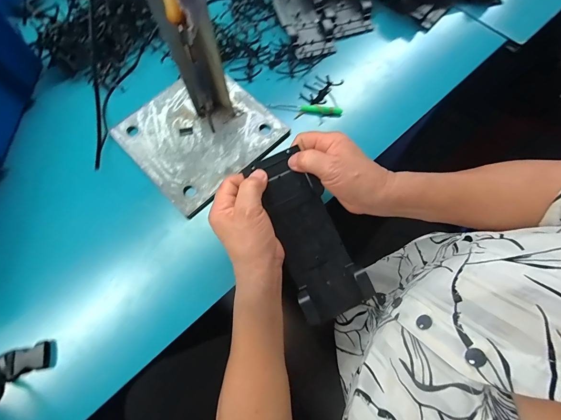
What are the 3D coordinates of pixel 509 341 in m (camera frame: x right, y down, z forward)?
(0.156, 0.089, 0.197)

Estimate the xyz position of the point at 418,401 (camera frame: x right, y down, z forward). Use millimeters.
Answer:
(98, 137, 206)

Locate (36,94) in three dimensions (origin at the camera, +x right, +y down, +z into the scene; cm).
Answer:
(-40.0, -18.9, 46.8)

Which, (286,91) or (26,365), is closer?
(26,365)

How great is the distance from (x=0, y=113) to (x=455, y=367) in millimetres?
604

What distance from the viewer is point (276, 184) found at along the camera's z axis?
32.7cm

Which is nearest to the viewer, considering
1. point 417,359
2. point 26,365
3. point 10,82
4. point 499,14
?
point 417,359

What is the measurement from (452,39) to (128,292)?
0.65m

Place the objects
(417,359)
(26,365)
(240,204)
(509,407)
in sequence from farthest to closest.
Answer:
(26,365) → (240,204) → (417,359) → (509,407)

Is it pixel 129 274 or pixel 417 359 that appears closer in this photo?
pixel 417 359

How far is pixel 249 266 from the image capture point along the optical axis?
0.28 meters

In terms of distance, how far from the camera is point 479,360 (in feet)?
0.65

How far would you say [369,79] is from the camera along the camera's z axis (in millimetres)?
452

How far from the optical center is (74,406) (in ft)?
1.06

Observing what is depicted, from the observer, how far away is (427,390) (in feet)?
0.67

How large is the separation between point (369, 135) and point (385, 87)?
0.08 metres

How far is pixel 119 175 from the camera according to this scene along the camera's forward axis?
434 millimetres

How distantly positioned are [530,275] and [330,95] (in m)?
0.36

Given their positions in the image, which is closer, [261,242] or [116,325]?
[261,242]

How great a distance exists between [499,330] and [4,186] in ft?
2.04

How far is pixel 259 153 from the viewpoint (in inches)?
16.34

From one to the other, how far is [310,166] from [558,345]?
0.22m

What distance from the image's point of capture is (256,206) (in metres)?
0.29
